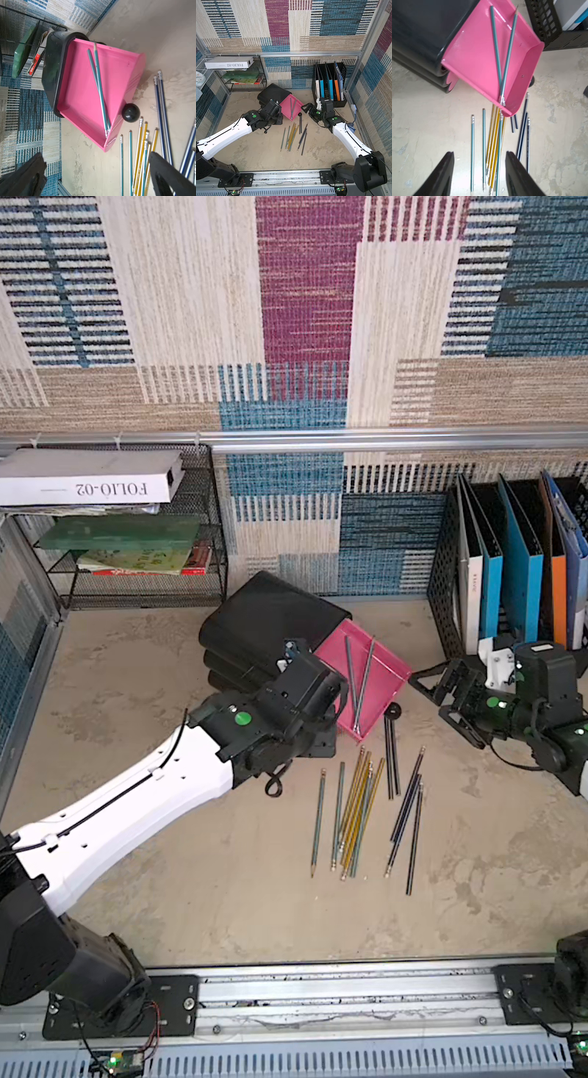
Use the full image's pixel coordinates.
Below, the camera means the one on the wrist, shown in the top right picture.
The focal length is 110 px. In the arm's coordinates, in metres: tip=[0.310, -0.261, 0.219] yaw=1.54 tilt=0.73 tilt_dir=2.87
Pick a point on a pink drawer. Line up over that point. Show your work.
Pink drawer: pixel (473, 56)
Where the gripper would land: (466, 134)
Error right in the image ≈ 0.001 m
Error up in the image ≈ 0.135 m
Image right, in the arm's axes = (cos(yaw), sin(yaw)) = (cos(1.54), sin(1.54)) = (0.031, 1.000)
Image up, in the arm's axes = (-sin(yaw), cos(yaw)) = (-1.000, 0.031)
Move = error right · image right + error up · image up = 0.001 · (0.031, 1.000) + 0.135 · (-1.000, 0.031) = (-0.135, 0.005) m
New position = tip + move = (0.310, -0.261) + (-0.135, 0.005) = (0.175, -0.256) m
Distance to move = √((-0.135)² + 0.005²) = 0.135 m
Lined up already (within 0.02 m)? 0.135 ≥ 0.02, so no
